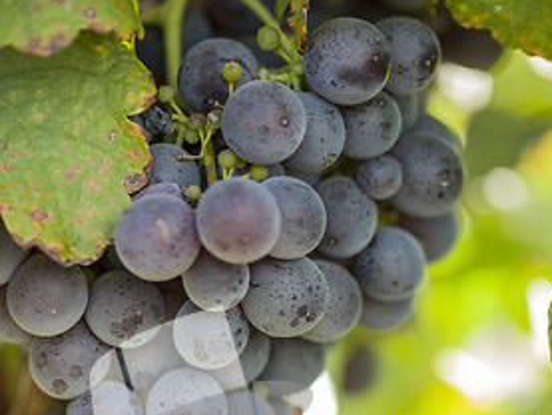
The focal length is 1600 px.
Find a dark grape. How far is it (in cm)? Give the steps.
Location: (347, 60)
Opposite edges: (345, 16), (349, 104)
Size in the image = √((349 − 345)² + (104 − 16)²) = 88 px
Actual size ≈ 1.4 cm
Distance from the camera = focal length × actual size ÷ size in the image = 1600 × 1.4 ÷ 88 = 25.5 cm
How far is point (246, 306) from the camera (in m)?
0.246
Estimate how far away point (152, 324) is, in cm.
24.8
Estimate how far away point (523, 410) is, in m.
0.383
